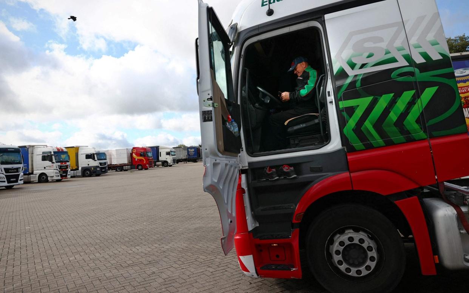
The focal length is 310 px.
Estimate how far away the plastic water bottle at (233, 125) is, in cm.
305.3
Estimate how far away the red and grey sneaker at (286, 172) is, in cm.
308.6
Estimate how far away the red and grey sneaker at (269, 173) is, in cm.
316.2
